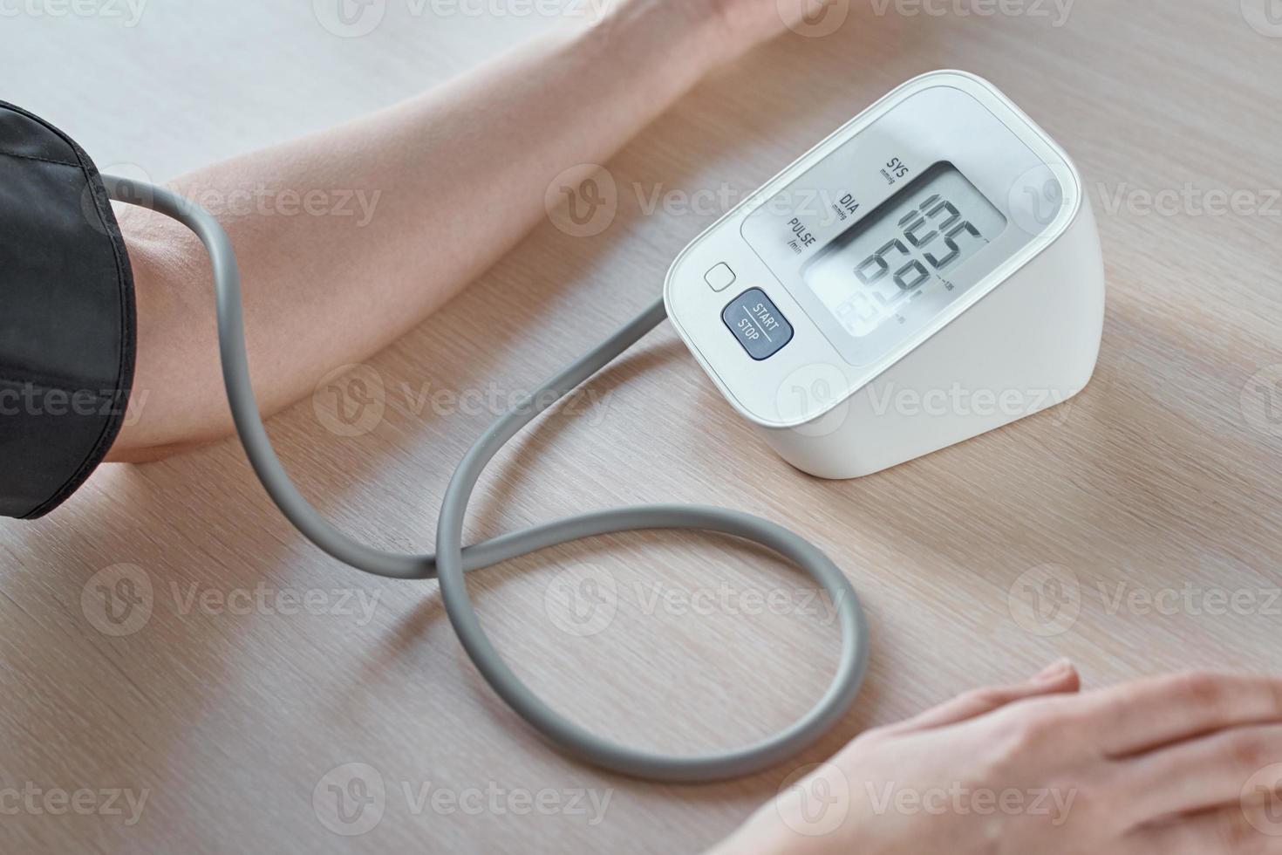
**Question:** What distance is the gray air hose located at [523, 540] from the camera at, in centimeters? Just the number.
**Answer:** 55.7

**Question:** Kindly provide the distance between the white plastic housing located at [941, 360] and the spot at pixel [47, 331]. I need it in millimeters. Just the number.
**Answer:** 287

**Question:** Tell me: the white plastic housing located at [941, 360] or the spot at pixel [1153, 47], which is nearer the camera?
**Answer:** white plastic housing located at [941, 360]

